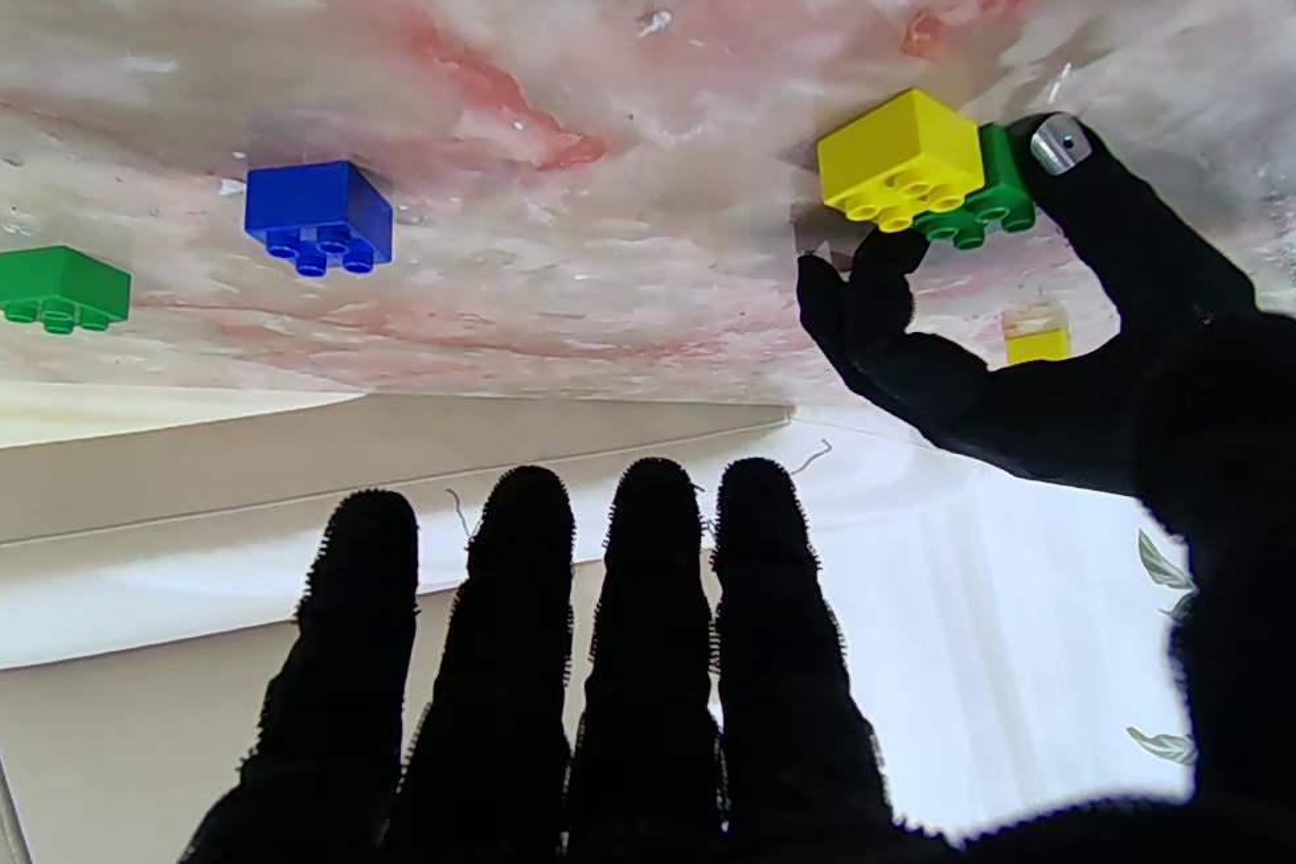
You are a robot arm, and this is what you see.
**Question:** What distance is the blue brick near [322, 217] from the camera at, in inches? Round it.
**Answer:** 8

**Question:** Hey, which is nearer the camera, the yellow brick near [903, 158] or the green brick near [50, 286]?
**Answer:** yellow brick

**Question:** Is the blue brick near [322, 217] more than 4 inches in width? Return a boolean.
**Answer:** false

